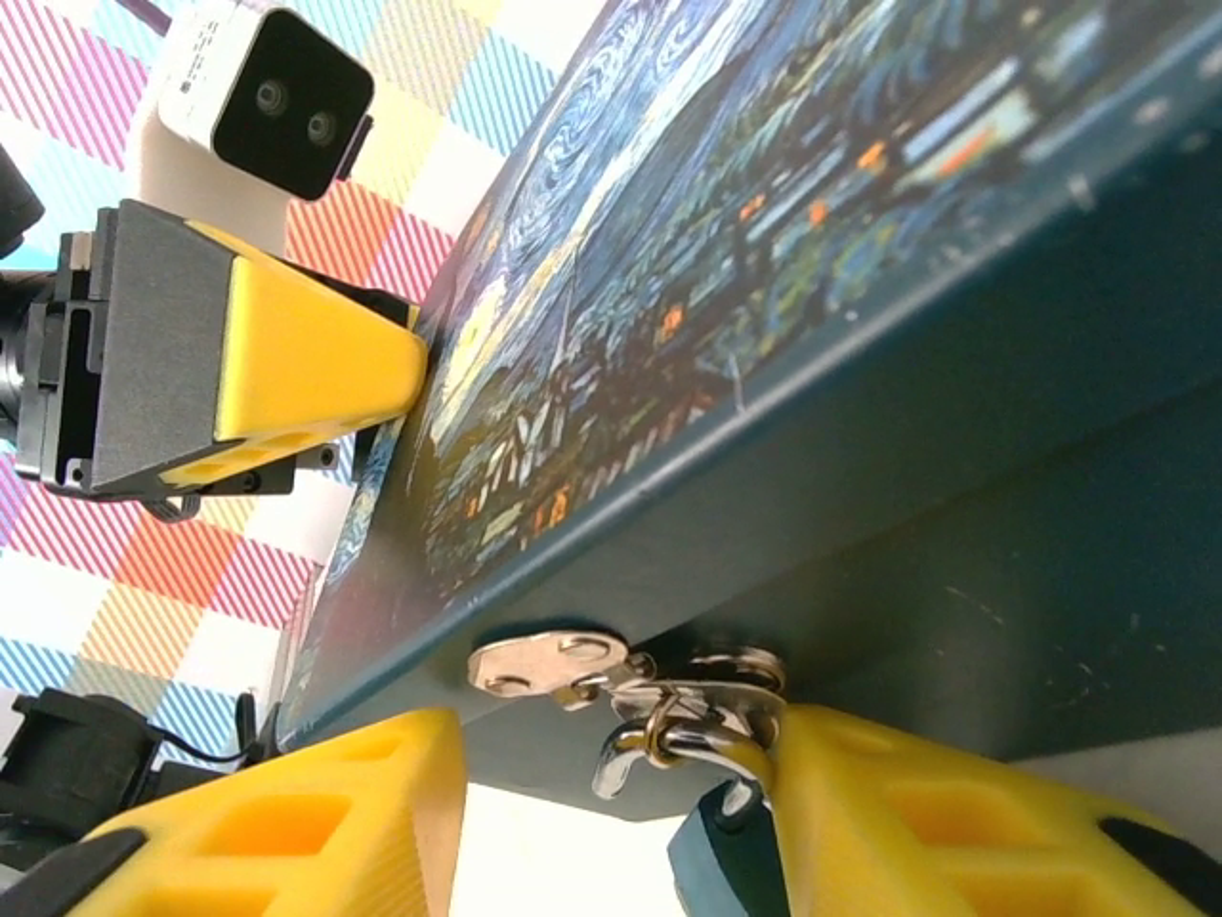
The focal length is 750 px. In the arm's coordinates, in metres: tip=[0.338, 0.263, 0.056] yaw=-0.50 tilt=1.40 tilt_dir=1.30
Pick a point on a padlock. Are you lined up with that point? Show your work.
Padlock: pixel (716, 864)
Going straight down, the gripper lands at: (614, 744)
Gap right in the image: about -0.007 m (as if seen from straight overhead; perspective puts the point's pixel right of the landing spot)
Gap up in the image: about -0.008 m
Image right, in the arm's axes = (cos(yaw), sin(yaw)) = (cos(-0.50), sin(-0.50)) = (0.878, -0.479)
Image up, in the arm's axes = (-sin(yaw), cos(yaw)) = (0.479, 0.878)
Move = gap right * image right + gap up * image up = -0.007 * (0.878, -0.479) + (-0.008) * (0.479, 0.878) = (-0.010, -0.004) m
Target = tip + move = (0.338, 0.263) + (-0.010, -0.004) = (0.328, 0.259) m
Distance to move = sqrt((-0.010)^2 + (-0.004)^2) = 0.011 m
Lined up (within 0.02 m)? 0.011 < 0.02, so yes
